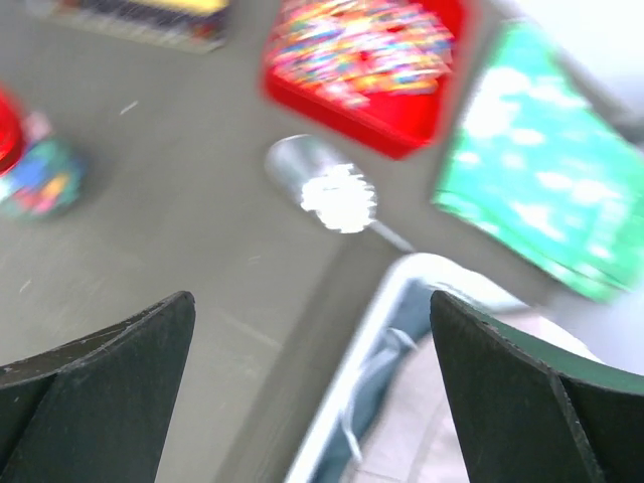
| the jar at pixel [41, 170] ahead of fingertips along the gripper's axis (cm) | 13.1 |
| fingertips → the red lid (cm) | 20.4 |
